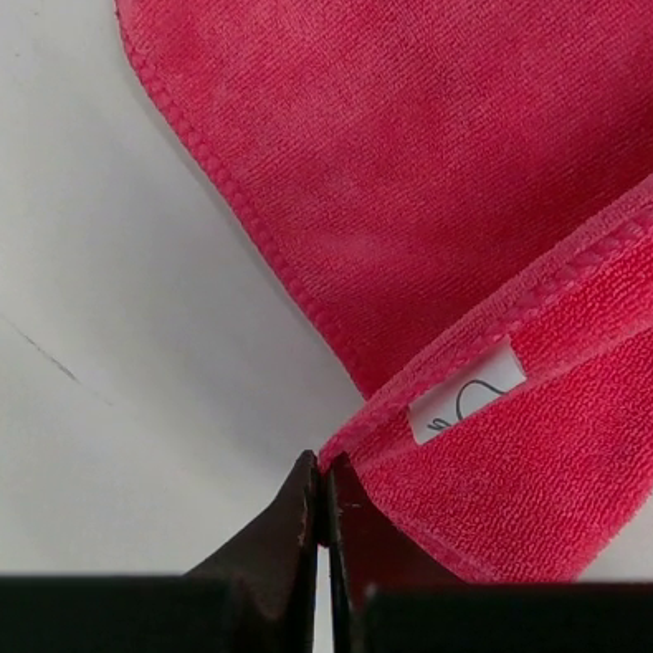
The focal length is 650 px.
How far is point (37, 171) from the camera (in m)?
0.192
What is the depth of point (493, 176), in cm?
15.3
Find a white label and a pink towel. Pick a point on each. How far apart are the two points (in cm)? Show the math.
White label: at (495, 374), depth ≈ 13.4 cm
Pink towel: at (582, 189), depth ≈ 14.8 cm
Gap in the image plane ≈ 4.9 cm
Depth gap = 14.8 − 13.4 = 1.4 cm
Distance = √(gap in the image plane² + depth gap²) = √(4.9² + 1.4²) = 5.1 cm
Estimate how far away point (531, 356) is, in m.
0.135
